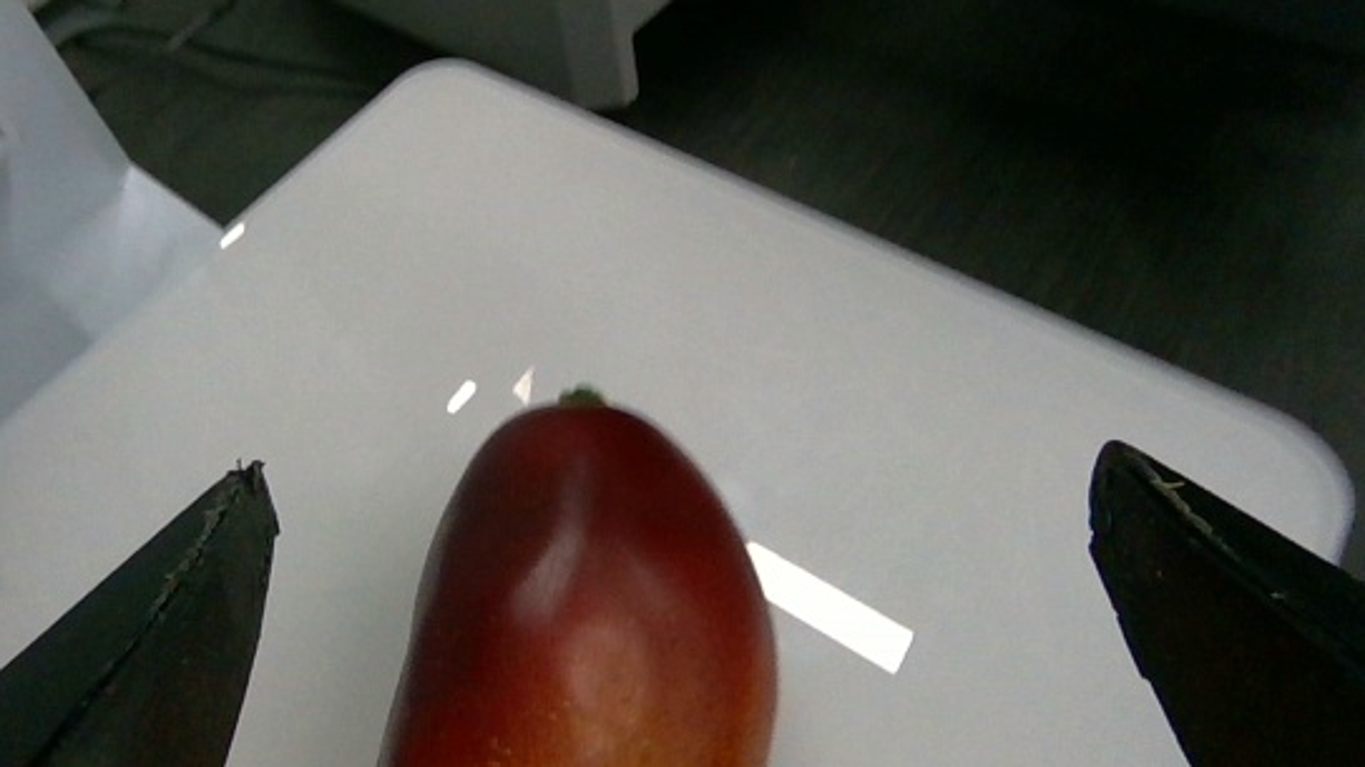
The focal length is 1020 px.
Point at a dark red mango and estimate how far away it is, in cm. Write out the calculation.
Position in the image: (592, 667)
Opposite edges: (416, 616), (767, 616)
Size in pixels = 767 − 416 = 351 px
True size ≈ 5.6 cm
Depth = focal length × true size ÷ size in pixels = 1020 × 5.6 ÷ 351 = 16.3 cm
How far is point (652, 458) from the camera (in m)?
0.18
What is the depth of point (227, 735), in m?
0.09
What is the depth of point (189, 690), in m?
0.08
